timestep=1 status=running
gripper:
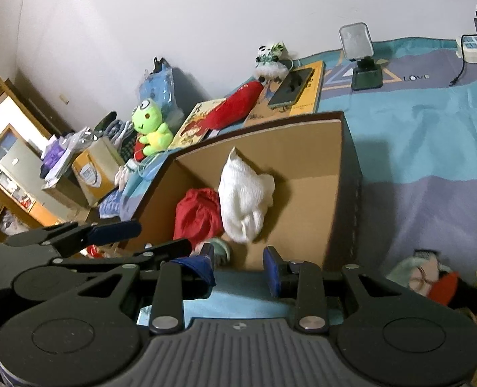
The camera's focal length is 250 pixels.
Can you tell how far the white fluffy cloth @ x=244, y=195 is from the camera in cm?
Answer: Measured from the camera, the white fluffy cloth @ x=244, y=195 is 33.1 centimeters away.
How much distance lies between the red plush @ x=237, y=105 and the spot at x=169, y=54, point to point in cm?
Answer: The 3D distance between the red plush @ x=237, y=105 and the spot at x=169, y=54 comes to 38.5 centimeters.
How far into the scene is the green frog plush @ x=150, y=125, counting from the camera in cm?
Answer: The depth of the green frog plush @ x=150, y=125 is 72.2 centimeters.
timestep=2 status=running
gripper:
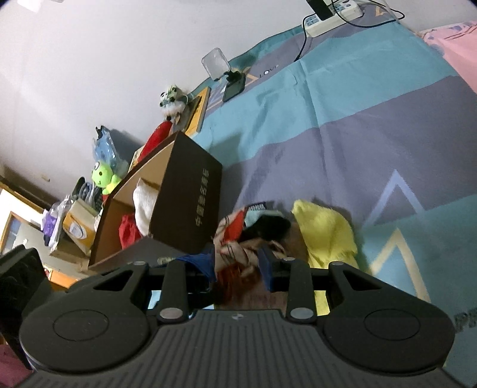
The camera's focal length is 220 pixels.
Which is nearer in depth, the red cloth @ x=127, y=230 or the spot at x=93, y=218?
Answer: Of the red cloth @ x=127, y=230 and the spot at x=93, y=218, the one in front from the camera's view is the red cloth @ x=127, y=230.
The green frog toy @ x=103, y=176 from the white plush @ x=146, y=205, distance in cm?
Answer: The real-world distance between the green frog toy @ x=103, y=176 and the white plush @ x=146, y=205 is approximately 52.5 centimeters.
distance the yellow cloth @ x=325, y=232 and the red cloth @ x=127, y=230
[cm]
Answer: The distance separating the yellow cloth @ x=325, y=232 and the red cloth @ x=127, y=230 is roughly 42.3 centimeters.
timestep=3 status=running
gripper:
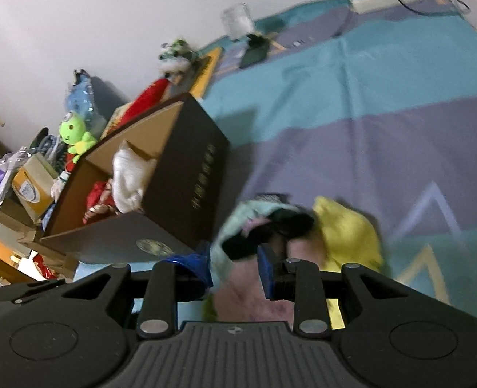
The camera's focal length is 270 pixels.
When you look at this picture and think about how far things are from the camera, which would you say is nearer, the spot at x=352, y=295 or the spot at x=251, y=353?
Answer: Comparing the spot at x=352, y=295 with the spot at x=251, y=353, the nearer to the camera is the spot at x=251, y=353.
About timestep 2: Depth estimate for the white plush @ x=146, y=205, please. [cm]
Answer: By my estimate, the white plush @ x=146, y=205 is 40.6 centimeters from the camera.
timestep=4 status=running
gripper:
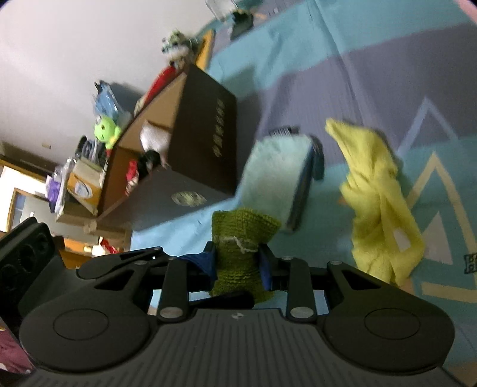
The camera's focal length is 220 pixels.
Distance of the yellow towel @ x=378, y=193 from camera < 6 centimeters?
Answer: no
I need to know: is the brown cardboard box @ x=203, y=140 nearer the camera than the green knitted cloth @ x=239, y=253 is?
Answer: no
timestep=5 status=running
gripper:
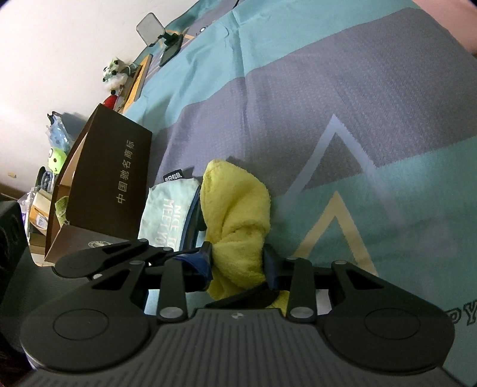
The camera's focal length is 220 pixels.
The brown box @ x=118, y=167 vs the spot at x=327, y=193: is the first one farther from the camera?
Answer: yes
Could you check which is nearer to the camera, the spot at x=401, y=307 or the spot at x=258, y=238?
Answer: The spot at x=401, y=307 and the spot at x=258, y=238 differ in depth, and the closer of them is the spot at x=401, y=307.
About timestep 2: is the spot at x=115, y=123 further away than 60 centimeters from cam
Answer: yes
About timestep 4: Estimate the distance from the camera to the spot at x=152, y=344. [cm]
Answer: The distance between the lens and the spot at x=152, y=344 is 4.5 centimeters.
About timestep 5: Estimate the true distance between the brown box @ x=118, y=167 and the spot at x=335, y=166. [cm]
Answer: The segment joining the brown box @ x=118, y=167 and the spot at x=335, y=166 has a length of 26.4 centimeters.
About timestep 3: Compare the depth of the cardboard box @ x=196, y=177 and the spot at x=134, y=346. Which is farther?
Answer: Given the cardboard box @ x=196, y=177 and the spot at x=134, y=346, the farther one from the lens is the cardboard box @ x=196, y=177.
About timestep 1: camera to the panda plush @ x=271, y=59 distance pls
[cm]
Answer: The distance between the lens and the panda plush @ x=271, y=59 is 58.9 centimeters.
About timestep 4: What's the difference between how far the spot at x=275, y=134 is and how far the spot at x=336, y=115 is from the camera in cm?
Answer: Compared with the spot at x=336, y=115, the spot at x=275, y=134 is farther from the lens by 3.5 centimeters.
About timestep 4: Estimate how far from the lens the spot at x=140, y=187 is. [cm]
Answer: Seen from the camera, the spot at x=140, y=187 lies at a depth of 25.4 centimeters.
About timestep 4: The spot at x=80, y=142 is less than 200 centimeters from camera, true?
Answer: yes
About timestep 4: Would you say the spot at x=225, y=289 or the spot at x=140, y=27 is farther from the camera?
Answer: Of the pair the spot at x=225, y=289 and the spot at x=140, y=27, the one farther out is the spot at x=140, y=27.
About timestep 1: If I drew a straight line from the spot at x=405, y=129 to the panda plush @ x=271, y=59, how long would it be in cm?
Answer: From the spot at x=405, y=129 to the panda plush @ x=271, y=59 it is 41.0 centimeters.
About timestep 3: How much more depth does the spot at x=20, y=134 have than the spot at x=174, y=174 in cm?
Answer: The front-to-back separation from the spot at x=174, y=174 back to the spot at x=20, y=134 is 98.3 centimeters.
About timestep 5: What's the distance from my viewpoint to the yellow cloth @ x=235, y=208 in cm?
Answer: Looking through the camera, the yellow cloth @ x=235, y=208 is about 15.2 centimeters away.
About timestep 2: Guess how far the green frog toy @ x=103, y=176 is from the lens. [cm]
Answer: The camera sees the green frog toy @ x=103, y=176 at a depth of 77.1 centimeters.
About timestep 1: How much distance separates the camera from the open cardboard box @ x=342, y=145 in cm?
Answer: Relative to the camera, the open cardboard box @ x=342, y=145 sits at a depth of 22.9 centimeters.
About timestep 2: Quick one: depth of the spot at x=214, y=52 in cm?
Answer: The camera sees the spot at x=214, y=52 at a depth of 49.3 centimeters.
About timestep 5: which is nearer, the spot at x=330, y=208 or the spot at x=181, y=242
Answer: Between the spot at x=330, y=208 and the spot at x=181, y=242, the one more in the foreground is the spot at x=330, y=208.
